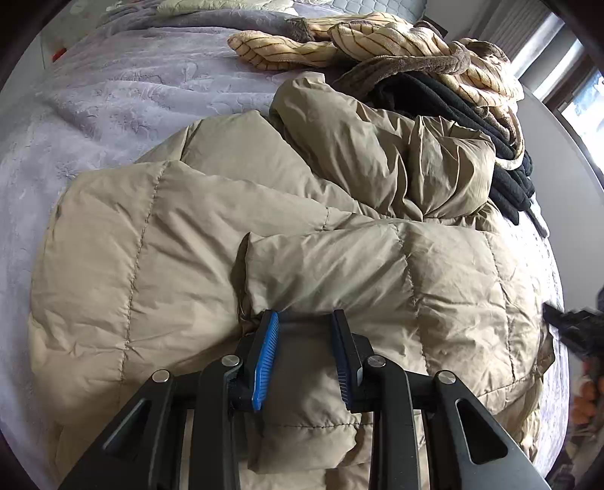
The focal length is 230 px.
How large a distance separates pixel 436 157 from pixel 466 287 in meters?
0.117

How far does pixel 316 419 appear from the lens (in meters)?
0.080

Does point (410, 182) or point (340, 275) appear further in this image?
point (410, 182)

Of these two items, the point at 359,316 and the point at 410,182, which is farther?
the point at 410,182

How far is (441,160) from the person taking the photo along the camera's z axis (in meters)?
0.170

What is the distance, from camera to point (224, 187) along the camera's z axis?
110mm

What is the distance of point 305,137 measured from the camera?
0.151 metres

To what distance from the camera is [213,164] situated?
119 millimetres

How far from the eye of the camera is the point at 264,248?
0.350 ft

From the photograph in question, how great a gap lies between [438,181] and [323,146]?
0.104 m

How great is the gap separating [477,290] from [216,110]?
0.298 metres

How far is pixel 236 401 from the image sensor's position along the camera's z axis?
0.062 metres

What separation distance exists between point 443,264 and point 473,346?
0.056 m

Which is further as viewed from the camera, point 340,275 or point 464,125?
point 464,125

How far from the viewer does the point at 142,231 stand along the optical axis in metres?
0.093

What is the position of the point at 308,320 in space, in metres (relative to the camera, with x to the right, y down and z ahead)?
(0.002, 0.031, 0.109)

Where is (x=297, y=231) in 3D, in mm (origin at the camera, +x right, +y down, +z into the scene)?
(-3, -12, 118)
